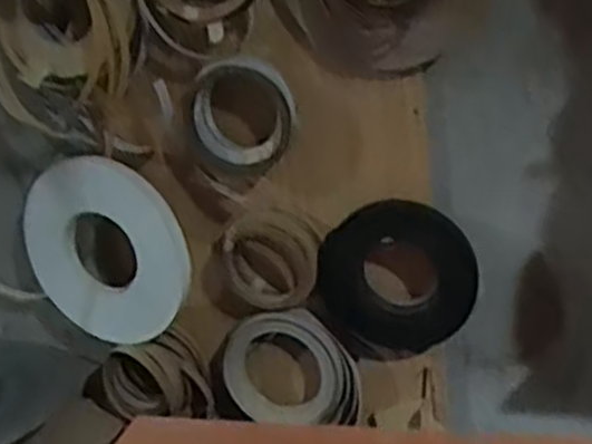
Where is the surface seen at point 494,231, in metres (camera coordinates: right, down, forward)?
(0.343, 0.016, 1.434)

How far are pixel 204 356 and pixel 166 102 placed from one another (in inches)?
19.06

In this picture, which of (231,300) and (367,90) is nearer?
(367,90)

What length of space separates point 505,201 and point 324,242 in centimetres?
31.6

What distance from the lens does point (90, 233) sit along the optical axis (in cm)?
156.3

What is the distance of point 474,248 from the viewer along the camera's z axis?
1435mm

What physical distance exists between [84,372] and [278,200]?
23.02 inches

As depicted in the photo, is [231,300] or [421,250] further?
[231,300]

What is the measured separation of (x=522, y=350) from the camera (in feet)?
4.838

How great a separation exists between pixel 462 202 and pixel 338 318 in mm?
299

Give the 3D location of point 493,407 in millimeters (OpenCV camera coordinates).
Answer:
(354, 333, 1491)

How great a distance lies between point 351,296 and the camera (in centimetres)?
146.9

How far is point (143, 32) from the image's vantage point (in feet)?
4.713

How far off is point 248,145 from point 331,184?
16.2 cm

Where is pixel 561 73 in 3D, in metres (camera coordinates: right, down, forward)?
(0.420, -0.235, 1.313)

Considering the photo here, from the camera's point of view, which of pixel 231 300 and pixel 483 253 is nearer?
pixel 483 253

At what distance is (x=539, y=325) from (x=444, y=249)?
0.776ft

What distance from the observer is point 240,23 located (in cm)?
138.5

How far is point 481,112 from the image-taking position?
1373mm

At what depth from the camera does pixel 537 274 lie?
143.2 centimetres

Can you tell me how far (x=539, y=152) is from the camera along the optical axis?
1.371 m
